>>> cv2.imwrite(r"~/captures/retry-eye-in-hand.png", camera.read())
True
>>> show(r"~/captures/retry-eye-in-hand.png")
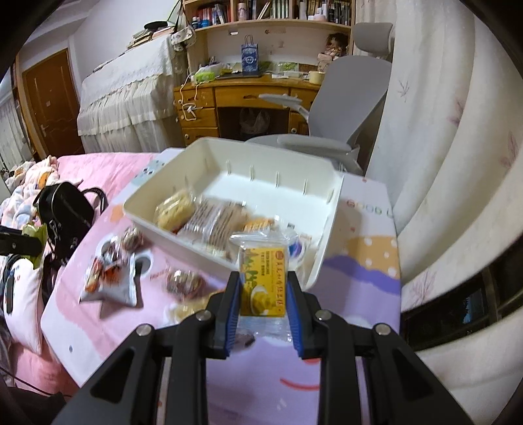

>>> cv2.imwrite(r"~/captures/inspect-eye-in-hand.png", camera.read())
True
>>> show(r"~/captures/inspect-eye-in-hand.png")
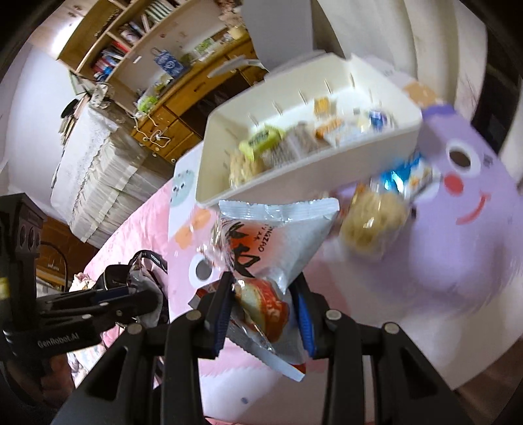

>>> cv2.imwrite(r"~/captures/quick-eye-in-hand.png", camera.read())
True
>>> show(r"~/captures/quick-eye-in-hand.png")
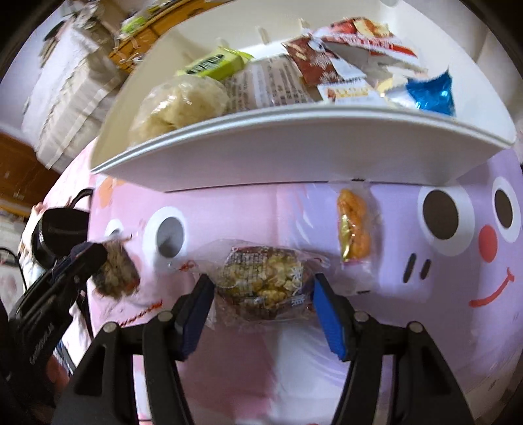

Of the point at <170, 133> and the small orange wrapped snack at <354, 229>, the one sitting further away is the small orange wrapped snack at <354, 229>.
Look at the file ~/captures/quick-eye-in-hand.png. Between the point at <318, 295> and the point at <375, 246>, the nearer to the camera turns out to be the point at <318, 295>.
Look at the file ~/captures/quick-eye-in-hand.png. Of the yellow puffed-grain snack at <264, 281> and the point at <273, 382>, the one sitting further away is the point at <273, 382>.
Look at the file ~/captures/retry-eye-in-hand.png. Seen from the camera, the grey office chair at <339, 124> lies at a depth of 0.66 m.
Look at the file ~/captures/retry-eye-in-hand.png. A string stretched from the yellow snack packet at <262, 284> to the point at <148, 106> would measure 1.59 m.
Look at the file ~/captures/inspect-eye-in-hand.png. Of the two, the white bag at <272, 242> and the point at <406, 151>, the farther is the point at <406, 151>.
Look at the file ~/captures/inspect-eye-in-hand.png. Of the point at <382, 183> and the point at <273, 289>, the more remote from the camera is the point at <382, 183>.
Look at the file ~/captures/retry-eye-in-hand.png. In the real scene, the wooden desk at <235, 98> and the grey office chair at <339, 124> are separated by 0.75 m, point to point.
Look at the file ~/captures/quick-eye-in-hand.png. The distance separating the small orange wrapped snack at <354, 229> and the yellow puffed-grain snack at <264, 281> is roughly 0.06 m.
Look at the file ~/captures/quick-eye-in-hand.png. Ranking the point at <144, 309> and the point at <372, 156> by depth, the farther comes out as the point at <144, 309>.
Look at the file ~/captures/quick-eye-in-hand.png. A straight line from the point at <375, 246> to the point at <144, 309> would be 0.23 m long.
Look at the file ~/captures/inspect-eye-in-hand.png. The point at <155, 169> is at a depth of 1.34 m.
